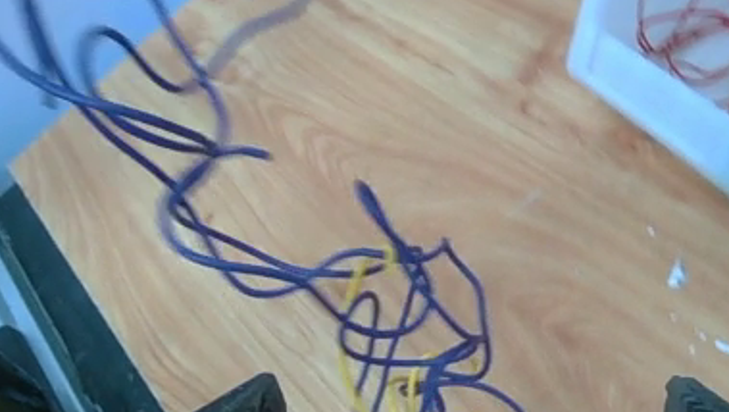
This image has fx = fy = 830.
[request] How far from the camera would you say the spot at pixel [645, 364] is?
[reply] By my estimate, the spot at pixel [645, 364] is 13.4 inches from the camera.
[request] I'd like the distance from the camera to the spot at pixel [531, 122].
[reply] Relative to the camera, the spot at pixel [531, 122] sits at a depth of 17.8 inches.
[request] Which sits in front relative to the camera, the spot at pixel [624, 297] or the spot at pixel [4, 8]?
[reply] In the depth comparison of the spot at pixel [624, 297] and the spot at pixel [4, 8], the closer one is the spot at pixel [624, 297].
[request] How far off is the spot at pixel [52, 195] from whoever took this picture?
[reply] The spot at pixel [52, 195] has a depth from the camera of 25.1 inches.
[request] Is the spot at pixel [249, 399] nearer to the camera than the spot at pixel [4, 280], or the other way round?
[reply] Between the spot at pixel [249, 399] and the spot at pixel [4, 280], the nearer to the camera turns out to be the spot at pixel [249, 399].
